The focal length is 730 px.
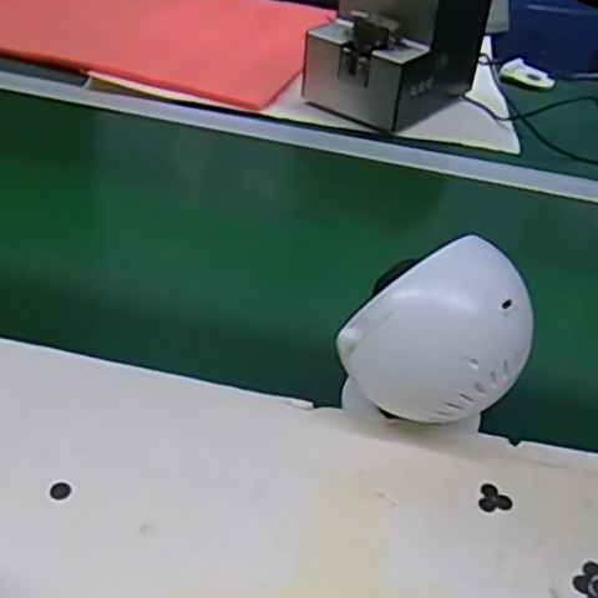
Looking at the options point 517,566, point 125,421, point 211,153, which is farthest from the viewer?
point 211,153

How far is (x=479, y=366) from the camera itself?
36.7cm

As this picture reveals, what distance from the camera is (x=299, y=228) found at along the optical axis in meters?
1.33

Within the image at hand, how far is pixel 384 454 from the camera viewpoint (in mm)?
414

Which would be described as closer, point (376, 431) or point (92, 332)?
point (376, 431)

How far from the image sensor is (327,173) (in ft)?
4.20

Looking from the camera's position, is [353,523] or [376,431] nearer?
[353,523]

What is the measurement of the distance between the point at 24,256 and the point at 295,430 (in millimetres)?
898

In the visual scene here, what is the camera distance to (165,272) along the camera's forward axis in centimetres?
130.1

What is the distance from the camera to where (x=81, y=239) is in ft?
4.01

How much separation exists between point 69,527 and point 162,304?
0.98 metres

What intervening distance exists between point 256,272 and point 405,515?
3.279 feet

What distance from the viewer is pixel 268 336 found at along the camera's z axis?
141.5 centimetres

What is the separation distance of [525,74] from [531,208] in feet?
1.28

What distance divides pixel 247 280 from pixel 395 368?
1007 mm

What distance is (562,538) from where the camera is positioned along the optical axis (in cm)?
37.9

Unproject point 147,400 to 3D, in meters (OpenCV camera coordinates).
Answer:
(-0.089, 0.060, 0.425)

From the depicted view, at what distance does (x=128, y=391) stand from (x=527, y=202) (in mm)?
1074

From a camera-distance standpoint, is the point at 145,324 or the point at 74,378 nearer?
the point at 74,378

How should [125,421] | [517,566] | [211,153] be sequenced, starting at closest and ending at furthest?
[517,566] → [125,421] → [211,153]

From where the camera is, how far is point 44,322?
1.24 metres

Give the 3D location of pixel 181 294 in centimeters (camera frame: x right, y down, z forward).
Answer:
(-21.5, -0.7, 133.0)

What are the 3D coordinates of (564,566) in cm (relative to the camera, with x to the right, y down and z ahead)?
(13.8, 13.9, 36.7)
